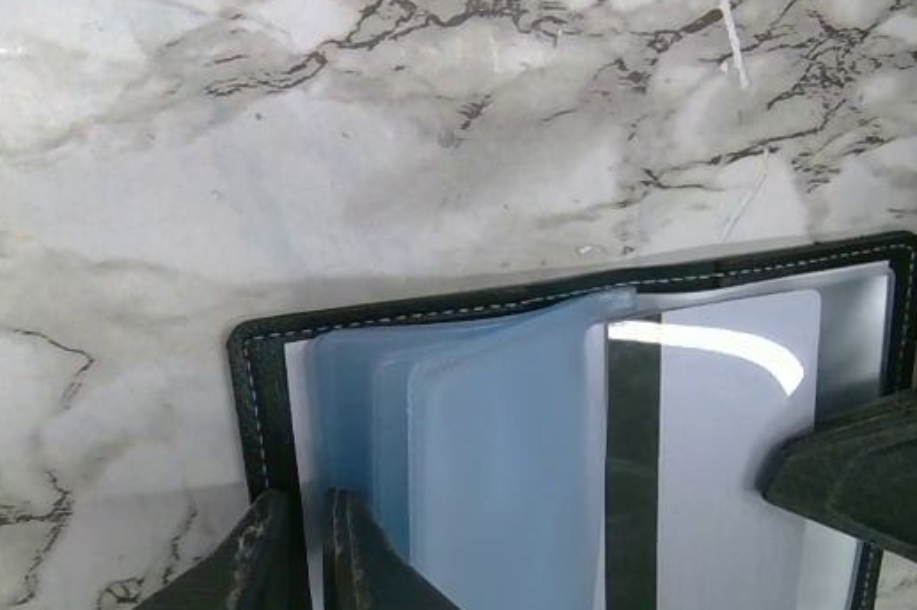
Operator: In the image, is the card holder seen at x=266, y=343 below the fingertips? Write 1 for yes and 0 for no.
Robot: 0
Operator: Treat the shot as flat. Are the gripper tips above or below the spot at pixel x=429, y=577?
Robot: above
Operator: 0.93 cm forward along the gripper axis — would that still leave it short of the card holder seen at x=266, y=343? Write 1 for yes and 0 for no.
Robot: 1
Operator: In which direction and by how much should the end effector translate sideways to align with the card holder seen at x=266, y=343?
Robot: 0.8 cm to the left
